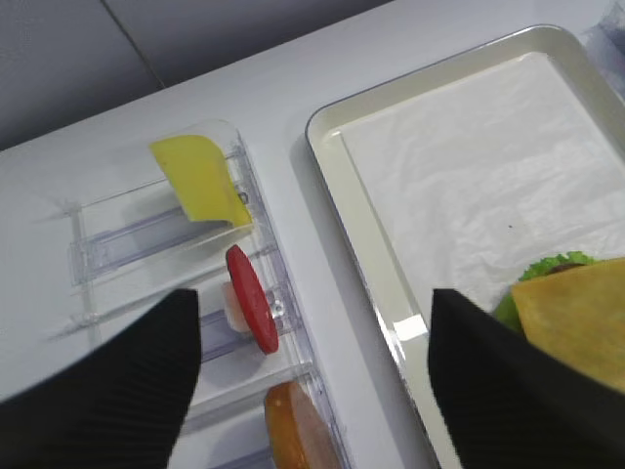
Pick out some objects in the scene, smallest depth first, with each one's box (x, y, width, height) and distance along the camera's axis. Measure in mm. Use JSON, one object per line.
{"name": "yellow cheese slice", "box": [512, 259, 113, 134], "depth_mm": 312}
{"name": "green lettuce", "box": [493, 251, 104, 85], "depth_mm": 340}
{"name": "red tomato slice", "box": [226, 245, 52, 110], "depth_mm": 341}
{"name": "beige tray", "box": [307, 25, 318, 444], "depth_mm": 372}
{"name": "yellow cheese slice", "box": [150, 135, 102, 92], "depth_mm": 376}
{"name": "white paper sheet", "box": [342, 53, 283, 267], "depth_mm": 408}

